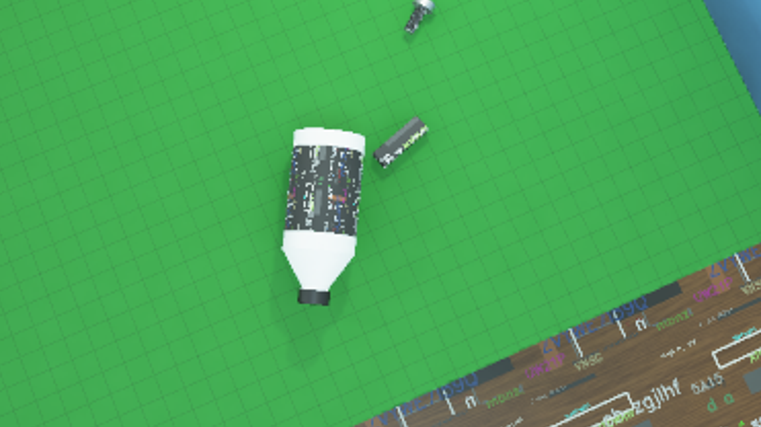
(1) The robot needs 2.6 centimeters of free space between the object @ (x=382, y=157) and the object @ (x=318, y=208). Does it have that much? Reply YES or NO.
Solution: NO.
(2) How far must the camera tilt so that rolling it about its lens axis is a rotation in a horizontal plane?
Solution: 6 deg.
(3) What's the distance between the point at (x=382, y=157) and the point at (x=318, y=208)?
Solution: 9.7 centimeters.
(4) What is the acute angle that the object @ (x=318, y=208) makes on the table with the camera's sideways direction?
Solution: 85 deg.
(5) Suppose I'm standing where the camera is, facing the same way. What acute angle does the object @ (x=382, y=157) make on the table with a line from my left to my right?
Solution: 41 deg.
